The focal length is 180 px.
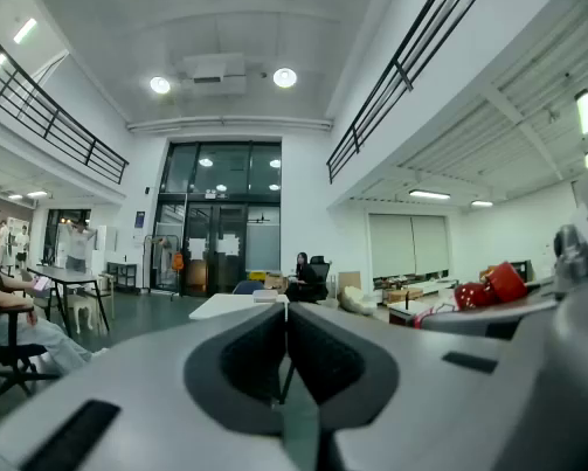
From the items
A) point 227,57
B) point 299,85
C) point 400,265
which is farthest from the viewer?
point 400,265

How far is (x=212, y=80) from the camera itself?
8.507 ft

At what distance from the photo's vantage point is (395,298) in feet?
12.717

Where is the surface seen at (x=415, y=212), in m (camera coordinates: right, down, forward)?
(3.861, -0.676, 4.970)

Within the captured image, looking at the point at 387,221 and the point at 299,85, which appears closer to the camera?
the point at 299,85

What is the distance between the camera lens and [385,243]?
4763 mm

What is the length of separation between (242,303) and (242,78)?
4.524 meters

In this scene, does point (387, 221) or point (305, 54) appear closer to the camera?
point (305, 54)

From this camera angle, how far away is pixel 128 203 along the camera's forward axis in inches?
142.14

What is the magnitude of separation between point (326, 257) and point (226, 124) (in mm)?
4486

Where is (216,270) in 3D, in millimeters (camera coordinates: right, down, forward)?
(-1894, 892, 4137)

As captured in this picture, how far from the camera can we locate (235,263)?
4.227 metres

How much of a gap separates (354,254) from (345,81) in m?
4.255

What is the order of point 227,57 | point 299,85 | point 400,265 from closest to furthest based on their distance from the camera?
1. point 227,57
2. point 299,85
3. point 400,265

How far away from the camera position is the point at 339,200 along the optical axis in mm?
3882

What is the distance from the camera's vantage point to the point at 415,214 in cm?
501.1

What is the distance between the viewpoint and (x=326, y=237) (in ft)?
14.489

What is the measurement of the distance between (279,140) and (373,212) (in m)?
3.405

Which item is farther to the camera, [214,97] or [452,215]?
[452,215]

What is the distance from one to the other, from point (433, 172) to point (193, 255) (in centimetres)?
564.8

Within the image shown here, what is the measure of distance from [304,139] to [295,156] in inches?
25.41

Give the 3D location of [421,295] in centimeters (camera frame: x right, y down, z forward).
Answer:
(318.5, 155.0, 385.4)

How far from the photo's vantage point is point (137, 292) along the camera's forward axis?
3.446 m
